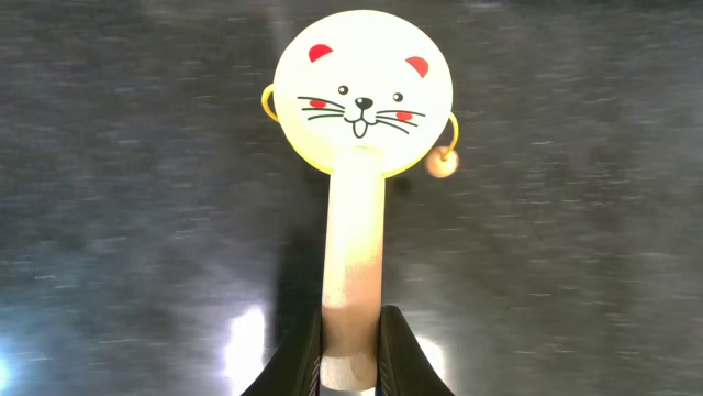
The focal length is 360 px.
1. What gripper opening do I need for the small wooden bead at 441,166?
About 15 mm
